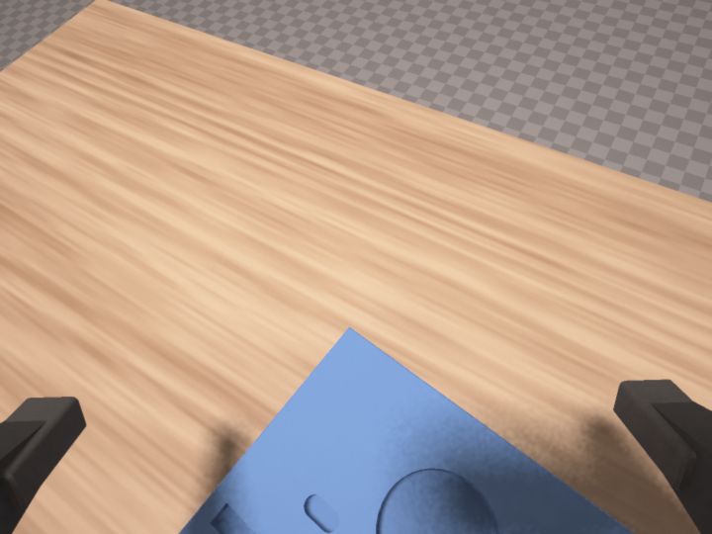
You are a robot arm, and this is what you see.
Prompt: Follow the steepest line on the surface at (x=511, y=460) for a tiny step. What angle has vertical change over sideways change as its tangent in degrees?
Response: 0

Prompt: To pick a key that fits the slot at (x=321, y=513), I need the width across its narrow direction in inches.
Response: 0.2

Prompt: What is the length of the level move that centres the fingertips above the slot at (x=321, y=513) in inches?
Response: 0.9

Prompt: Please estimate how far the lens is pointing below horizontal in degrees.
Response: 61

